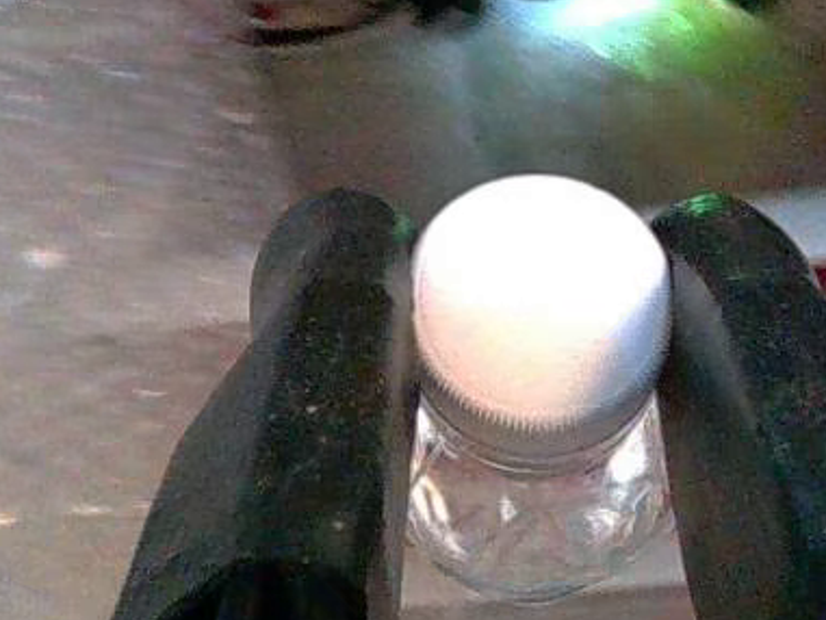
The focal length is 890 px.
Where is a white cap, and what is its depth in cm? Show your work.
Position in the image: (540, 276)
Endpoints: (541, 176), (541, 458)
Span in the image = 458 - 176 = 282 px
Real span ≈ 2.8 cm
Depth = focal length × real span / span in the image = 890 × 2.8 / 282 = 8.8 cm
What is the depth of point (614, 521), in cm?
10.2
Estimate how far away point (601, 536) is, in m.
0.10
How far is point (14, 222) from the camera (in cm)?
18.8
